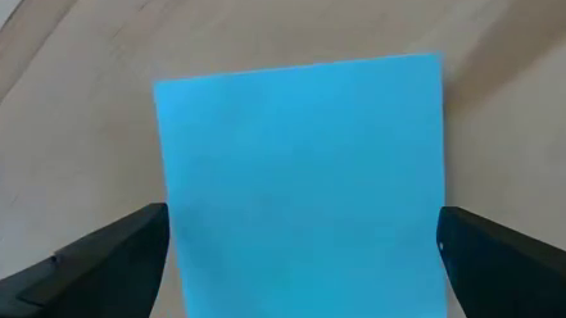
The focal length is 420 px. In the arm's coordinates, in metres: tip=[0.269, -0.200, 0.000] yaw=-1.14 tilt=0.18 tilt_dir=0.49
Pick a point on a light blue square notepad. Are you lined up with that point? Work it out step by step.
Light blue square notepad: pixel (302, 191)
Going straight down, the gripper lands at: (312, 219)
Gap right in the picture ≈ -0.002 m
Gap up in the picture ≈ 0.008 m
Picture right, in the arm's axes = (cos(yaw), sin(yaw)) = (cos(-1.14), sin(-1.14)) = (0.418, -0.909)
Picture up, in the arm's axes = (-sin(yaw), cos(yaw)) = (0.909, 0.418)
Move = gap right × picture right + gap up × picture up = -0.002 × (0.418, -0.909) + 0.008 × (0.909, 0.418) = (0.006, 0.005) m
Target = tip + move = (0.269, -0.200) + (0.006, 0.005) = (0.275, -0.195) m
Length of the move = √(0.006² + 0.005²) = 0.008 m
Lined up (within 0.02 m)? 0.008 < 0.02, so yes
